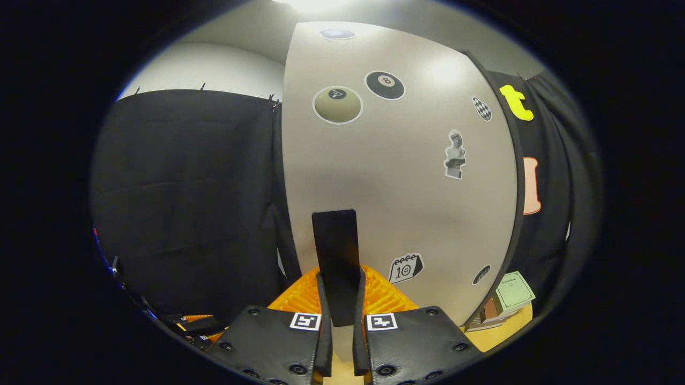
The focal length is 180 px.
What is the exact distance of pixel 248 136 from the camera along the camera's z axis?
3.462 feet

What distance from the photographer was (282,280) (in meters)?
1.119

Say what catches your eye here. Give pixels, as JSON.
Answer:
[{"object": "stickered door", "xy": [407, 203]}]

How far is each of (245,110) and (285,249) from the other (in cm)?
127.2

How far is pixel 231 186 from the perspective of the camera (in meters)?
0.954

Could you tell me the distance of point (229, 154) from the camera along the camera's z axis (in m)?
0.951

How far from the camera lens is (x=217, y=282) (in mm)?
743

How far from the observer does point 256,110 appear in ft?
3.608

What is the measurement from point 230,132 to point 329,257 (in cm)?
130.6

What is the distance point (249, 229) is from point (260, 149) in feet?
2.097

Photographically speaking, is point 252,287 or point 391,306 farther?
point 252,287

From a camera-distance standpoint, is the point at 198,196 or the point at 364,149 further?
the point at 198,196

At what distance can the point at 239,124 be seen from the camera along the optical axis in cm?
100.6

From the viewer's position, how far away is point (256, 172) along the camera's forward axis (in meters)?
1.079

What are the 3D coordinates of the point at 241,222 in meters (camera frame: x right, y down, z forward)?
(-0.678, 0.197, 0.971)

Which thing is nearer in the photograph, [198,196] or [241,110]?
[198,196]

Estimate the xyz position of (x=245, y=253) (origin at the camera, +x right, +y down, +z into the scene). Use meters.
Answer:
(-0.660, 0.436, 0.958)

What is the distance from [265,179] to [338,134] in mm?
1067
